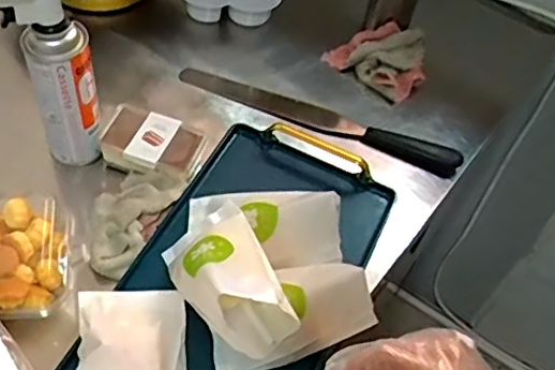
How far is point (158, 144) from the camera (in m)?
0.709
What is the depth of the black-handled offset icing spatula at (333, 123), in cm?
81.2
